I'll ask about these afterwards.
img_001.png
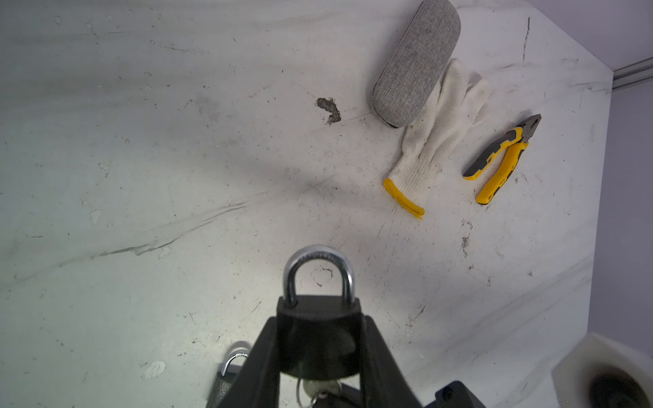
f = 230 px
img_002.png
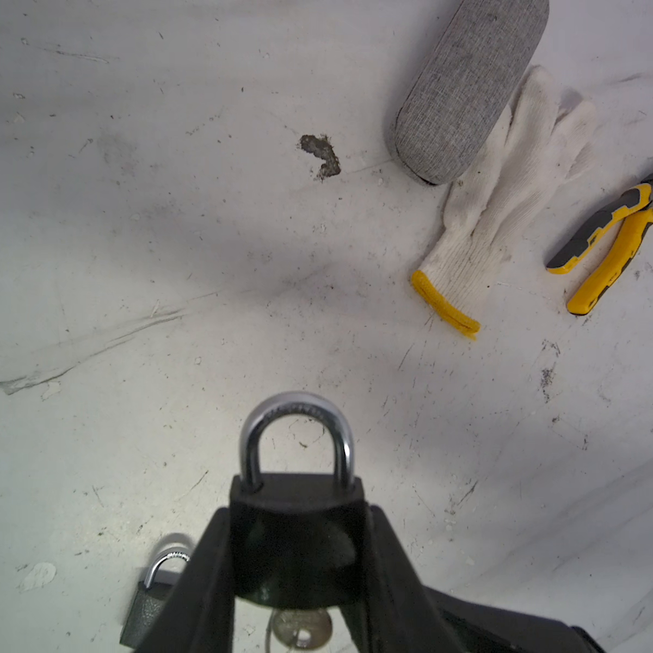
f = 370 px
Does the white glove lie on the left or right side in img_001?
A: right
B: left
A
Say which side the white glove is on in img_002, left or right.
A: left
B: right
B
